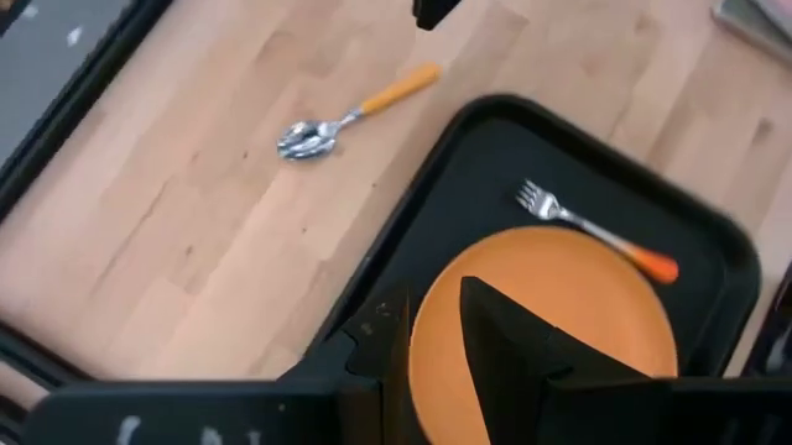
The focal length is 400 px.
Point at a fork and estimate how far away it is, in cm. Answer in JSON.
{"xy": [537, 199], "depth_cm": 41.8}
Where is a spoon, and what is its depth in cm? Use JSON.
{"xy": [306, 141], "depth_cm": 40.2}
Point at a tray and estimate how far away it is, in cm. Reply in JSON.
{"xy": [507, 141], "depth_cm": 42.8}
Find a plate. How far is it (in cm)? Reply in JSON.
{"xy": [548, 266], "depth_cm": 40.1}
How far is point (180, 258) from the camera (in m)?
0.398
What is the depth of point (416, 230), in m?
0.411
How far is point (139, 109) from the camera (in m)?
0.417
